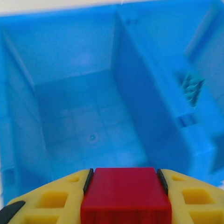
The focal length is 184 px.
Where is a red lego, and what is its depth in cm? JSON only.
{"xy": [125, 193], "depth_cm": 6.5}
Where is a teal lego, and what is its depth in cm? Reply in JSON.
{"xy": [191, 89], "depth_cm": 30.1}
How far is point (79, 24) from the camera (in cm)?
22.3
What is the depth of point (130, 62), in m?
0.225
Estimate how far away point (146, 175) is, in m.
0.082
